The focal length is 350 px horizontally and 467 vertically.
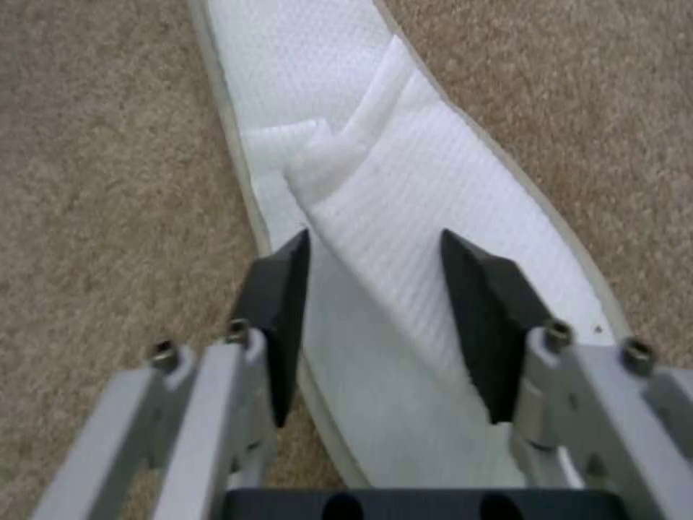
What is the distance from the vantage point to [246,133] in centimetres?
16.4

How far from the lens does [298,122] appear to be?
15.6cm

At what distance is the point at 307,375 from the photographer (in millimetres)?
140

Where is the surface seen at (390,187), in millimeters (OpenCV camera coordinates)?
(18, -21, 141)

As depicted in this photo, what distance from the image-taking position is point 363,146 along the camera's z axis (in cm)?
14.2

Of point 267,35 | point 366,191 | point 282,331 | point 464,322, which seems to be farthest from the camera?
point 267,35

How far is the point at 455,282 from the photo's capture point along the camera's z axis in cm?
12.1

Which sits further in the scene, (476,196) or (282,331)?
(476,196)

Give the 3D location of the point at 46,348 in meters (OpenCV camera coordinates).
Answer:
(-0.127, 0.029, 0.145)

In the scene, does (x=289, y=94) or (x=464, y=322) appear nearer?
(x=464, y=322)

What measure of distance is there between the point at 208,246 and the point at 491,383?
11.7cm

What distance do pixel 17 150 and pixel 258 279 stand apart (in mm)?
160

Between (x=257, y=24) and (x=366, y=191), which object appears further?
(x=257, y=24)

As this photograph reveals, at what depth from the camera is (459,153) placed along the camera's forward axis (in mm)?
151

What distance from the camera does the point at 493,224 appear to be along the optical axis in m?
0.142

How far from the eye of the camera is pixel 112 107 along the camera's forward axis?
174 millimetres

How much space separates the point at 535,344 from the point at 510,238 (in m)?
0.067

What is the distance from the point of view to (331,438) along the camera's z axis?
13.4 cm

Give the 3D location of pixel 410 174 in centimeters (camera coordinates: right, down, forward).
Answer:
(2.6, -2.6, 14.4)

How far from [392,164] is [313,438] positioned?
0.089 m

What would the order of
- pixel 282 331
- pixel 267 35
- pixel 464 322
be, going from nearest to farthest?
pixel 282 331
pixel 464 322
pixel 267 35

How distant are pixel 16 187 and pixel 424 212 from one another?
0.623 ft

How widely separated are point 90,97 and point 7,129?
0.040 meters
